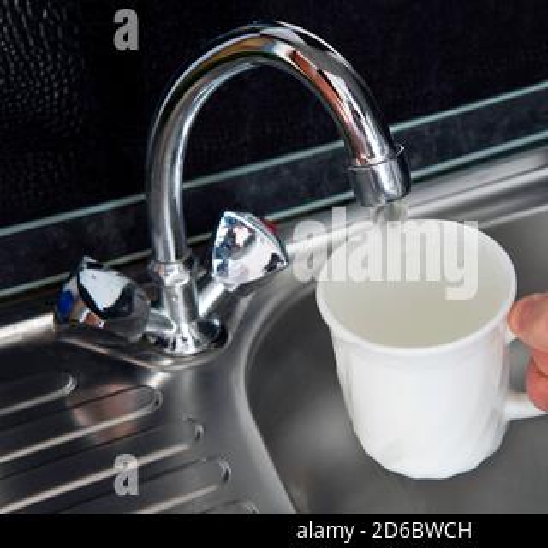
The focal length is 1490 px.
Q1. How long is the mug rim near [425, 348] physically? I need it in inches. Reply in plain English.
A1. Based on the photo, the length of the mug rim near [425, 348] is estimated at 3.4 inches.

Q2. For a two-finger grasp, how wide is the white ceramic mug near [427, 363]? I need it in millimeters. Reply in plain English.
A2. The real-world width of the white ceramic mug near [427, 363] is close to 84 millimeters.

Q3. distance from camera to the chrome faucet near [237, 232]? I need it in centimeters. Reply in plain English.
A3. Along the camera's viewing axis, the chrome faucet near [237, 232] is 70.6 centimeters out.

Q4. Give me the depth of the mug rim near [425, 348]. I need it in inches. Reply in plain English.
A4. The camera is separated from the mug rim near [425, 348] by 25.9 inches.

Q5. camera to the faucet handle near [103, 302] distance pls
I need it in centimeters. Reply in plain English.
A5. From where the picture was taken, the faucet handle near [103, 302] is about 69.6 centimeters away.

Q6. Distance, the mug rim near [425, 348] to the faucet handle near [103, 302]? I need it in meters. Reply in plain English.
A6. distance from the mug rim near [425, 348] to the faucet handle near [103, 302] is roughly 0.156 meters

